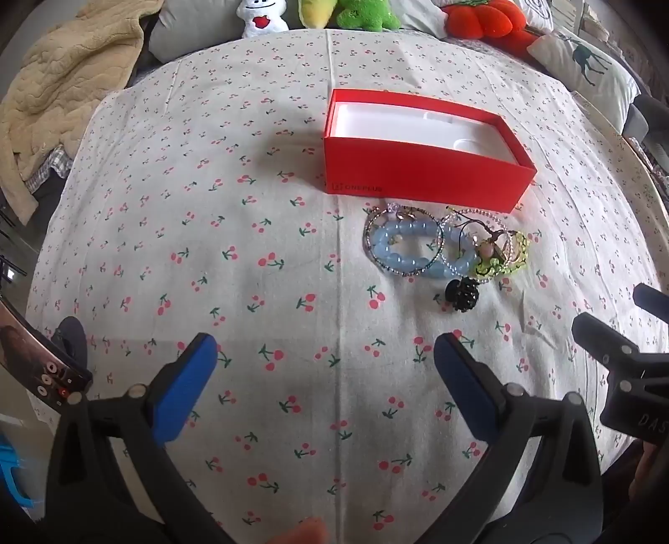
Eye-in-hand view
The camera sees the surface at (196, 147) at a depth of 25.0 cm.
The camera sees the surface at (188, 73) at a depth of 33.2 cm.
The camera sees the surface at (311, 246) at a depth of 18.3 cm.
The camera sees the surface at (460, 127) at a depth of 20.0 cm.
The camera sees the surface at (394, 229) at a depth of 19.0 cm.
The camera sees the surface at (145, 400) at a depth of 5.7 cm.
